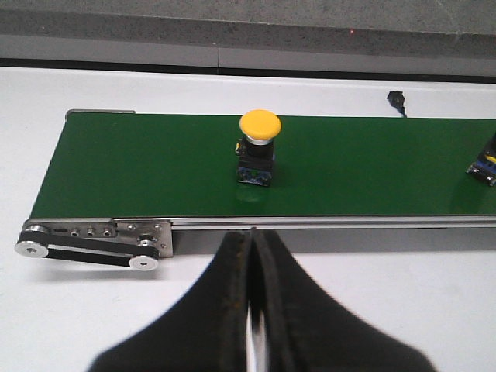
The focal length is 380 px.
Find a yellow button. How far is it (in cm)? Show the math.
Pixel: (260, 124)
Edge pixels: (239, 124), (280, 124)
Size in pixels = 280 - 239 = 41 px
Actual size ~ 3.7 cm
Distance = focal length * actual size / size in pixels = 380 * 3.7 / 41 = 34.3 cm
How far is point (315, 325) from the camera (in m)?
0.068
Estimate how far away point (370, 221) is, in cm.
37.8
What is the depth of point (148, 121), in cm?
44.2
